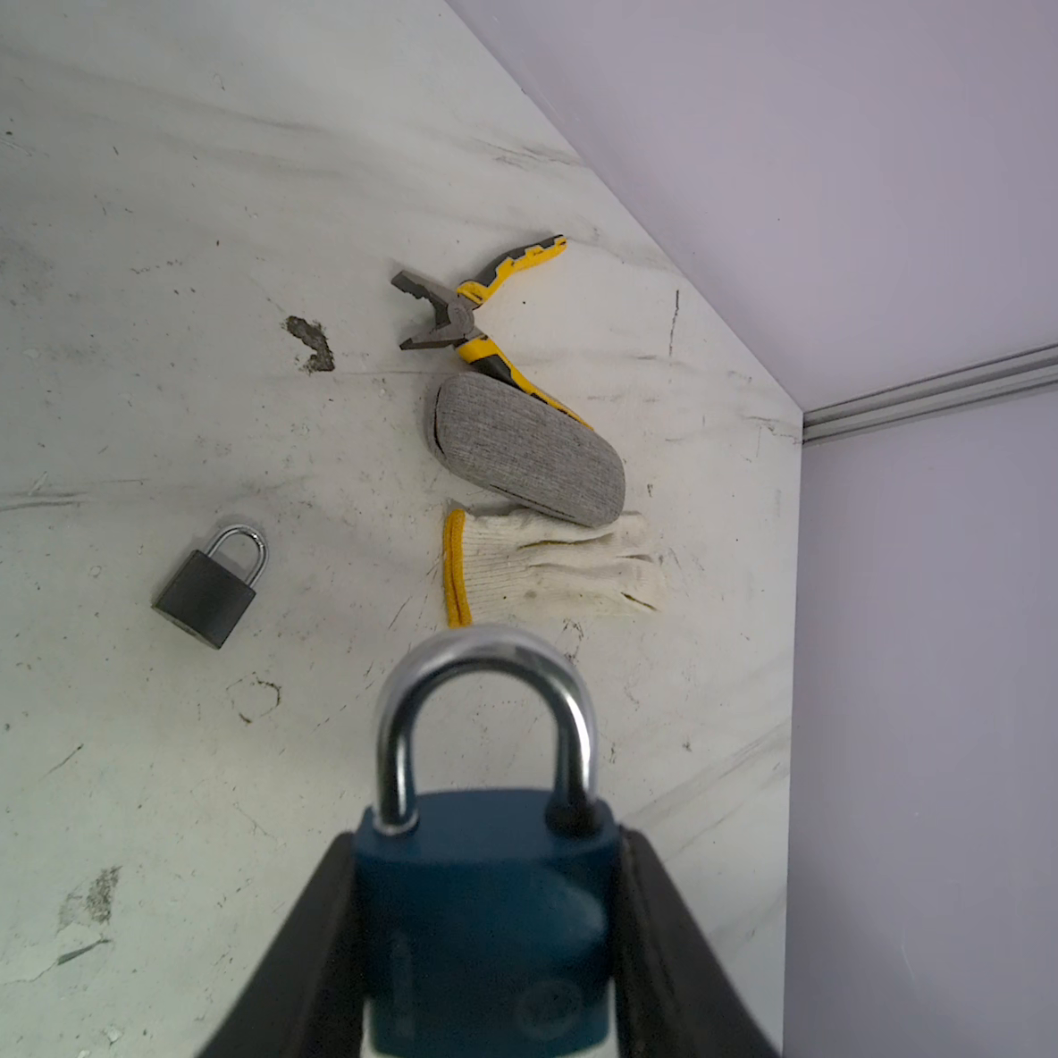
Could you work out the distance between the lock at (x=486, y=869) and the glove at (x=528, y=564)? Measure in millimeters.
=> about 305 millimeters
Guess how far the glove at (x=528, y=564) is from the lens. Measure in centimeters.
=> about 38.3 centimeters
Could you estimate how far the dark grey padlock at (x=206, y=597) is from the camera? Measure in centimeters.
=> about 26.0 centimeters
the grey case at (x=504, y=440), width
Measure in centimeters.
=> about 6.0 centimeters
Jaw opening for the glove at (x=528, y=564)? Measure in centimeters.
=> about 6.4 centimeters
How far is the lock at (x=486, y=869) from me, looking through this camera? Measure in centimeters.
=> about 8.0 centimeters
